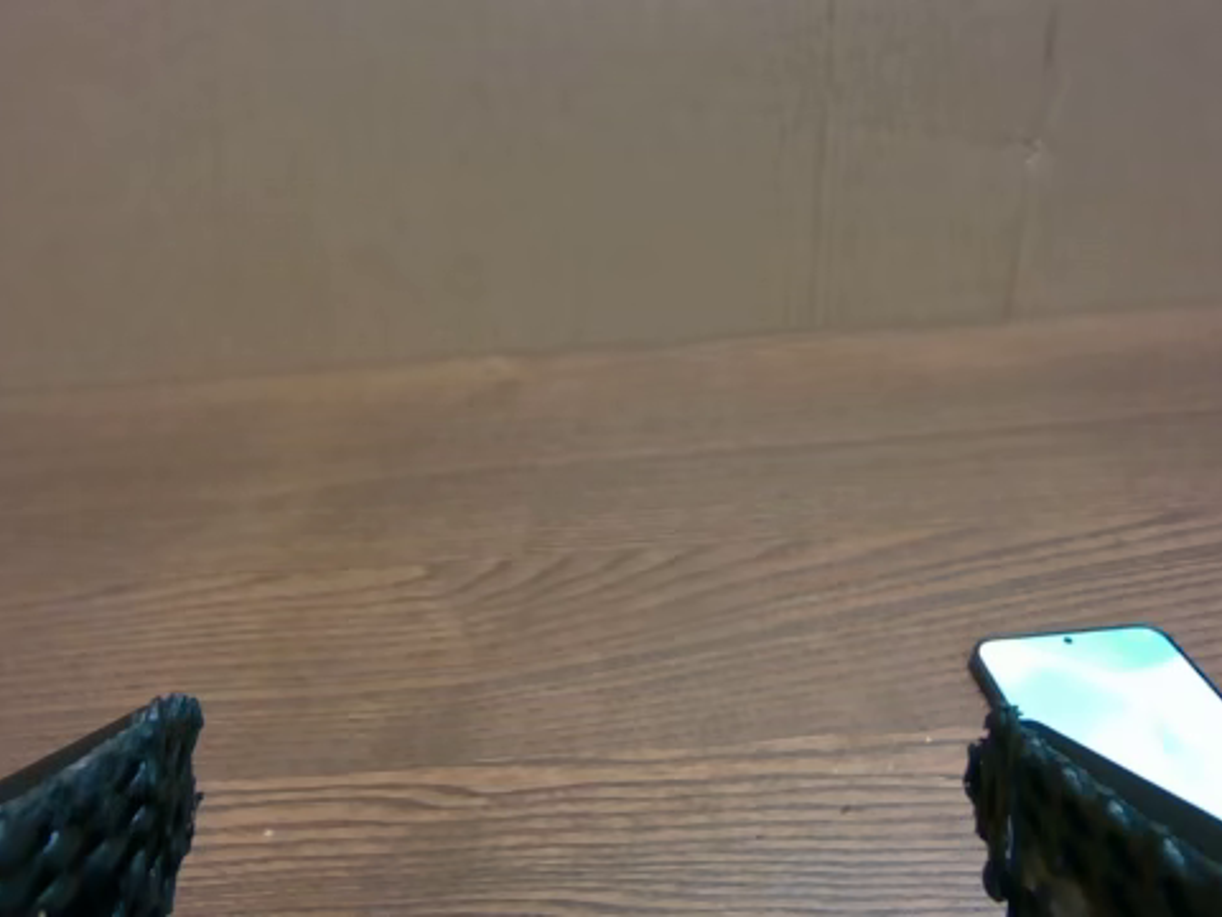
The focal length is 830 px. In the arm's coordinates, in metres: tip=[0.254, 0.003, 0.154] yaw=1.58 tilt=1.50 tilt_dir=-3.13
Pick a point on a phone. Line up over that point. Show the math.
Phone: pixel (1106, 683)
Going straight down, the gripper lands: below the picture
Error right in the picture ≈ 0.176 m
Error up in the picture ≈ 0.152 m
Picture right, in the arm's axes = (cos(yaw), sin(yaw)) = (cos(1.58), sin(1.58)) = (-0.009, 1.000)
Picture up, in the arm's axes = (-sin(yaw), cos(yaw)) = (-1.000, -0.009)
Move = error right * picture right + error up * picture up = 0.176 * (-0.009, 1.000) + 0.152 * (-1.000, -0.009) = (-0.154, 0.175) m
Target = tip + move = (0.254, 0.003) + (-0.154, 0.175) = (0.100, 0.178) m
Distance to move = sqrt((-0.154)^2 + 0.175^2) = 0.233 m
Already lined up (within 0.02 m)? 0.233 >= 0.02, so no
